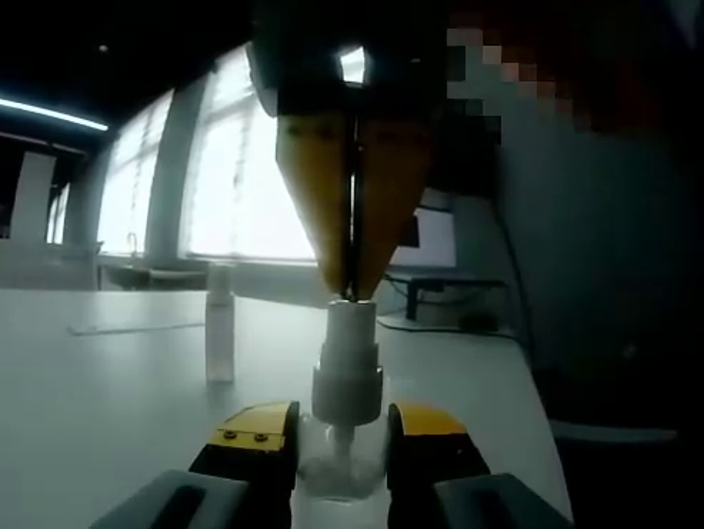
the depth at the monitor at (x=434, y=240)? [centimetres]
About 104.5 cm.

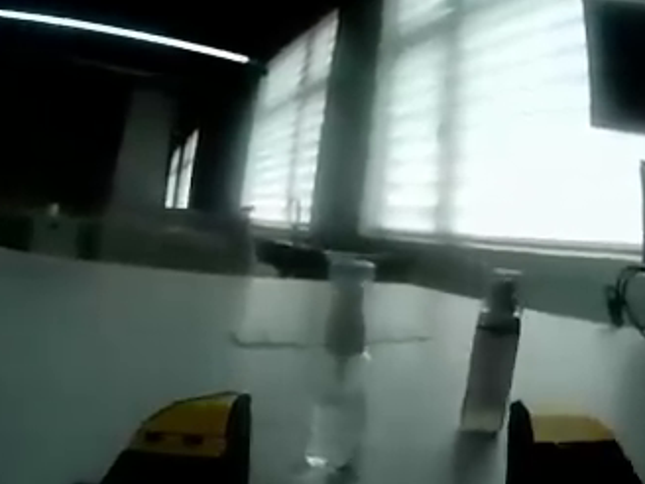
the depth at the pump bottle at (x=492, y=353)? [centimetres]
About 26.7 cm.

